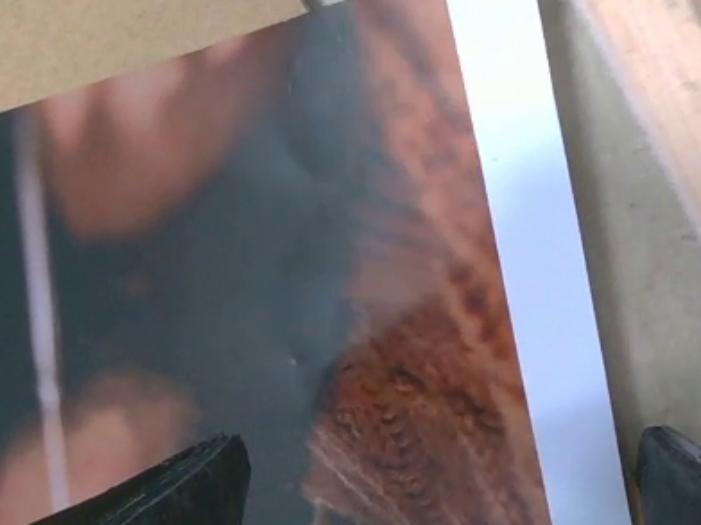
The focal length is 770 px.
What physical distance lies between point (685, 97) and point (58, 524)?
0.117 metres

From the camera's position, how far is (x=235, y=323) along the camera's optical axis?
17.3 centimetres

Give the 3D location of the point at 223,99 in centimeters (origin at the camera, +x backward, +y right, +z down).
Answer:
(-16.9, -2.5, -3.3)

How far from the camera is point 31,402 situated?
0.204m

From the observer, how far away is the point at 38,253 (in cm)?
19.5

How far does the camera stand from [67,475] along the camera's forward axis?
0.202m

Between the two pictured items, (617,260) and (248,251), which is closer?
(617,260)

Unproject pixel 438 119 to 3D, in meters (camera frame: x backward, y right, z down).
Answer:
(-0.149, 0.017, -0.027)

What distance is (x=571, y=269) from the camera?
140 mm

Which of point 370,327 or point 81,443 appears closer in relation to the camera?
point 370,327

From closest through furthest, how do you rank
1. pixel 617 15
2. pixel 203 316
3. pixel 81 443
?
pixel 617 15 < pixel 203 316 < pixel 81 443

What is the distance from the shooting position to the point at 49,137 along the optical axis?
7.44 inches

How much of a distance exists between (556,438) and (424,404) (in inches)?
1.10

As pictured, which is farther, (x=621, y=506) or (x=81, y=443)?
(x=81, y=443)

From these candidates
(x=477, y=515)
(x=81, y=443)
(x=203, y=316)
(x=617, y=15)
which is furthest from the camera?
(x=81, y=443)

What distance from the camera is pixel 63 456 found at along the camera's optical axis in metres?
0.202

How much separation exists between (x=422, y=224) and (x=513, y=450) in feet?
0.160

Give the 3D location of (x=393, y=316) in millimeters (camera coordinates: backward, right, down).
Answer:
(-157, 9, 11)

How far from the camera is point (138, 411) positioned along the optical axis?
189mm

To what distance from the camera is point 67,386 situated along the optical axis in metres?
0.198

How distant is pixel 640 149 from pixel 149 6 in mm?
106

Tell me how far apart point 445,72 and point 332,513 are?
9.6 centimetres

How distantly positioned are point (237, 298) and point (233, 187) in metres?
0.024
